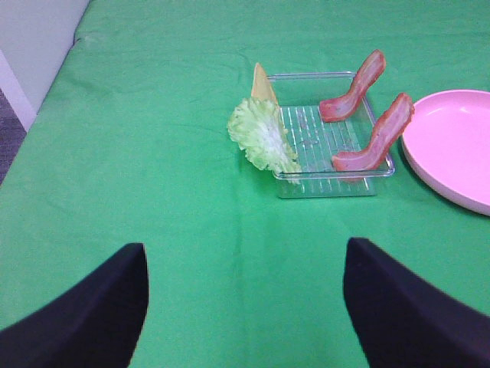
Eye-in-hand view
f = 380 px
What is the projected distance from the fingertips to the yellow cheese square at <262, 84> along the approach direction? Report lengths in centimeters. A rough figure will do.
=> 39 centimeters.
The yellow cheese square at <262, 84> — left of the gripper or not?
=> No.
